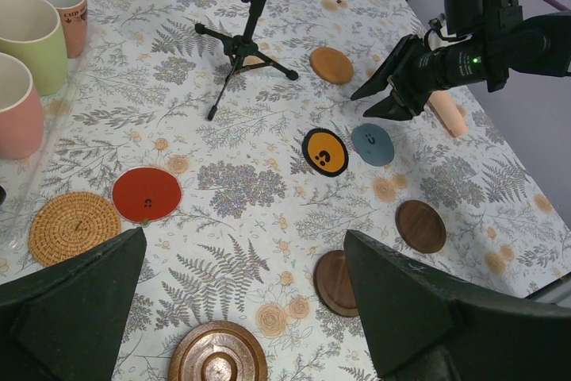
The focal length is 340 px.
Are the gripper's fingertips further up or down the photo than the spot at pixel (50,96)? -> down
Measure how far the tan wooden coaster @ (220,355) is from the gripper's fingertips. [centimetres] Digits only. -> 28.2
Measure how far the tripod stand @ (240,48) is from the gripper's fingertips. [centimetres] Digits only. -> 43.7
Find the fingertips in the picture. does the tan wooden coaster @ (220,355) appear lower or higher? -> lower
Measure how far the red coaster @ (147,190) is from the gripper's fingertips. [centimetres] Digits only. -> 32.3
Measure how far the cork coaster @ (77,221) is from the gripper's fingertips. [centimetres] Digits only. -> 32.1
